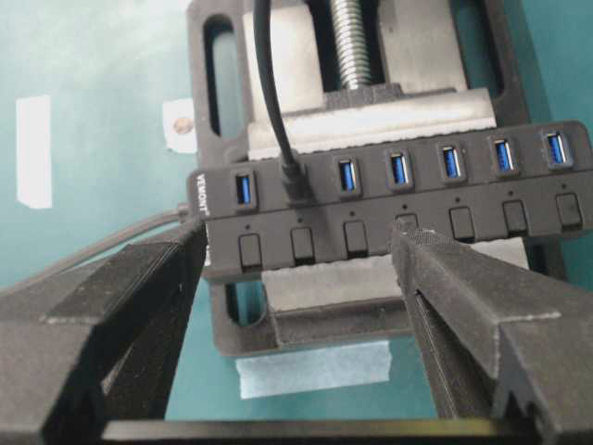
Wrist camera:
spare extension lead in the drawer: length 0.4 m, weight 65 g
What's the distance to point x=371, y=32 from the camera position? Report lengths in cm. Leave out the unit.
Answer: 30.0
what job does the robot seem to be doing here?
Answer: plugging in or unplugging a usb cable
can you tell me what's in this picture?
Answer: a black usb hub with a row of blue ports and one cable plugged in sits on a metal vise on a teal surface, with dark gripper fingers in the foreground.
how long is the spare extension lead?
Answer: the spare extension lead is 0.4 m long.
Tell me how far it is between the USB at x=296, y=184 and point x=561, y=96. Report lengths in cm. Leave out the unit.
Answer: 16.1
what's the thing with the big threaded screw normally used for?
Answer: it's a vise, used to hold things firmly in place while you work on them.
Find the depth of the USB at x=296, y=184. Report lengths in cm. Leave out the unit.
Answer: 22.5
